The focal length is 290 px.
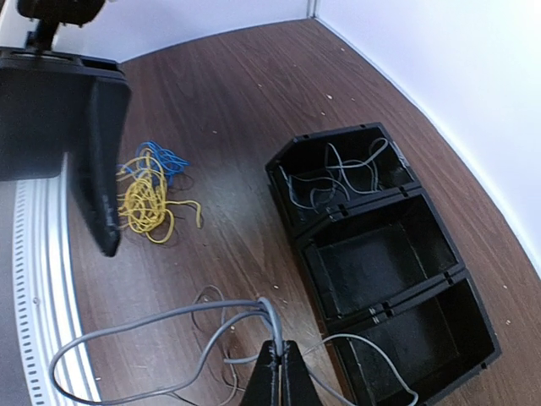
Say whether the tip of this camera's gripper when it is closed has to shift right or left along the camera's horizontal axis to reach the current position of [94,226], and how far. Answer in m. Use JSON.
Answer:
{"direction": "left", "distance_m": 0.080}

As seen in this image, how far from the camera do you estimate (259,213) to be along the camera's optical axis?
0.404 meters

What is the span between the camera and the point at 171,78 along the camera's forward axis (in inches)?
22.15

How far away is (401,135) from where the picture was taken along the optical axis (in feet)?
1.630

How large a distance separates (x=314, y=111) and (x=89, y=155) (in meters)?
0.454

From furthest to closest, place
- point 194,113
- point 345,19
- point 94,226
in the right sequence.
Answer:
point 345,19 > point 194,113 > point 94,226

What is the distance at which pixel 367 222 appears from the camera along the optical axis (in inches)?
14.11

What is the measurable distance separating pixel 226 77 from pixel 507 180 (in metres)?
0.601

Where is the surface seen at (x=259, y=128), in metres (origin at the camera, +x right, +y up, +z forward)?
(-0.027, 0.127, 0.488)

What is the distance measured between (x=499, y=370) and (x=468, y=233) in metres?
0.230

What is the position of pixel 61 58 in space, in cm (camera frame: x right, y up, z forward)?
(-10.5, 7.0, 10.1)

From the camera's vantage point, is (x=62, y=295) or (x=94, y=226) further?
(x=62, y=295)

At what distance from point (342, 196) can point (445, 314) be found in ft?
0.753

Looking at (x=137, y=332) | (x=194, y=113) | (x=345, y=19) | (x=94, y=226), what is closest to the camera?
(x=94, y=226)

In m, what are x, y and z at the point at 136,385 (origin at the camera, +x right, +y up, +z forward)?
(-0.171, -0.227, 0.275)

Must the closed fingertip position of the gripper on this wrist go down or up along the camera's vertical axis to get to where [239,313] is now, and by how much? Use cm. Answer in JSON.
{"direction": "down", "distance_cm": 8.1}

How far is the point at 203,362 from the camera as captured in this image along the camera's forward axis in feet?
0.970

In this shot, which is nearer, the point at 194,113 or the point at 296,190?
the point at 296,190

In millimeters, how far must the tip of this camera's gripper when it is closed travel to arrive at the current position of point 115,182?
92

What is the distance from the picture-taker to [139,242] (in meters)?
0.373

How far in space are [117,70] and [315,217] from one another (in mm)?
260

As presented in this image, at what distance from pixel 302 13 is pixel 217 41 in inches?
12.58

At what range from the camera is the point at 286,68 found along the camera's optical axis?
1.927ft

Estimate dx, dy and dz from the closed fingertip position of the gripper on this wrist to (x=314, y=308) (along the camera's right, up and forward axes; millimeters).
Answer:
(48, -79, 247)

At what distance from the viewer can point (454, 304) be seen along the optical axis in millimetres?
302

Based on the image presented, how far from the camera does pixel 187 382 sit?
284 mm

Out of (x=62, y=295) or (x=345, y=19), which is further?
(x=345, y=19)
